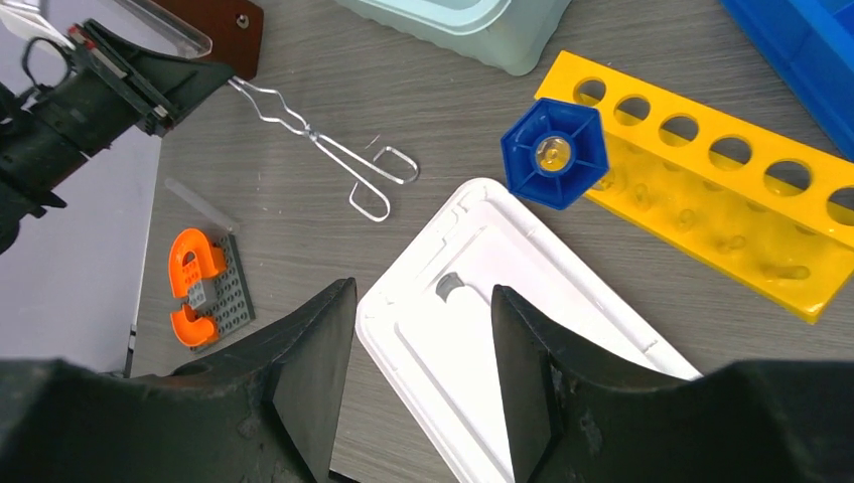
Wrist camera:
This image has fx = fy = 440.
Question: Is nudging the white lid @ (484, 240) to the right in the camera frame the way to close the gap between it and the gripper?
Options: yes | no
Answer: no

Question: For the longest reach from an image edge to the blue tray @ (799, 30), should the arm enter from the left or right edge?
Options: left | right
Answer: left

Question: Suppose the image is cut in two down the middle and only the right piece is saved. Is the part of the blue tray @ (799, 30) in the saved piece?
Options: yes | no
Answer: yes

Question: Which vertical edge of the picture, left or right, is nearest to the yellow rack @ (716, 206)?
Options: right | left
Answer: right

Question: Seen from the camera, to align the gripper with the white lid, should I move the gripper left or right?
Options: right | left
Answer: right

